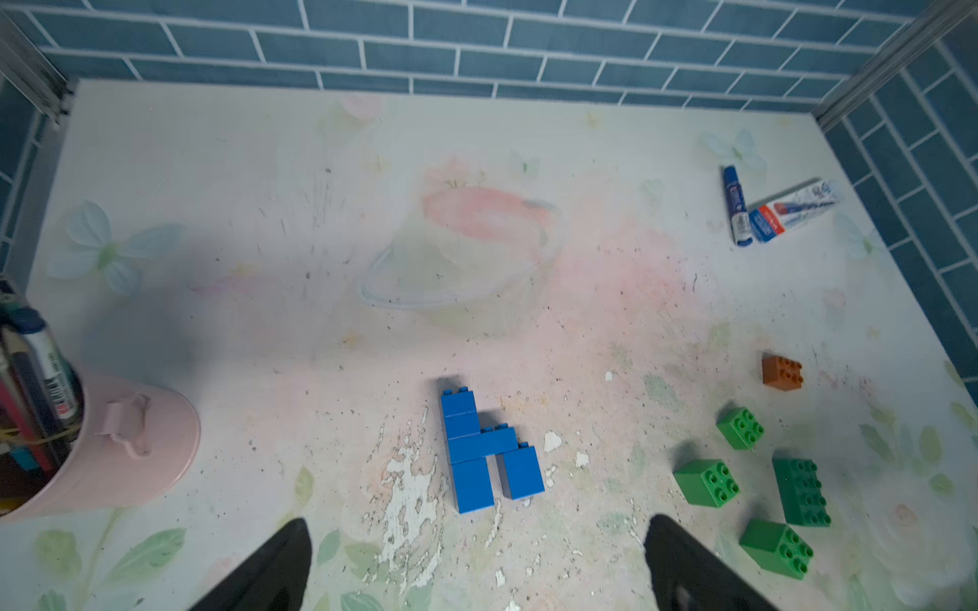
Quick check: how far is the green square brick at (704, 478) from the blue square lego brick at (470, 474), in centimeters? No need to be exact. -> 23
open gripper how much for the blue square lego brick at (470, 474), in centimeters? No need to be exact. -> 3
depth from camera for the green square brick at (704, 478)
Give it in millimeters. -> 331
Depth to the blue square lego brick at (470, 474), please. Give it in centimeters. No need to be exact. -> 30
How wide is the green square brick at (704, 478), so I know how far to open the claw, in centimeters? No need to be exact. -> 5
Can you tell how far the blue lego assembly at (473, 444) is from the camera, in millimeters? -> 311
